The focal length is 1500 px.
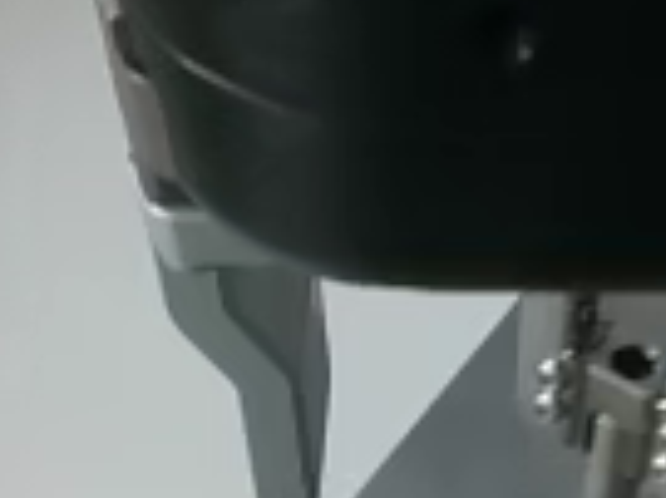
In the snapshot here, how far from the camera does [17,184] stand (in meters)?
0.419

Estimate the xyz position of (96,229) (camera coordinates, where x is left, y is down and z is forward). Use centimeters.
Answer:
(6.2, -0.5, 40.3)

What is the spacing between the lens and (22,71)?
45.5 centimetres

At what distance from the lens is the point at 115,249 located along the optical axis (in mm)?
398

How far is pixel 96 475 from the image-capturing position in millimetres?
346

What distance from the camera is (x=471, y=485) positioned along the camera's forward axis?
33.2 centimetres

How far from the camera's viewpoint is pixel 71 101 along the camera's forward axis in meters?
0.443

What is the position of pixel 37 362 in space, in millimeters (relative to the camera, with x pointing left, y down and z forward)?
(72, 28, 372)

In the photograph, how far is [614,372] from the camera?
19.7 cm

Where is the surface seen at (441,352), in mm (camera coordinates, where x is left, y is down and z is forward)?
(-26, 25, 364)

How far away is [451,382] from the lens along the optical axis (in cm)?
35.4

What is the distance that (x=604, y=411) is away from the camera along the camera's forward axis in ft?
0.660
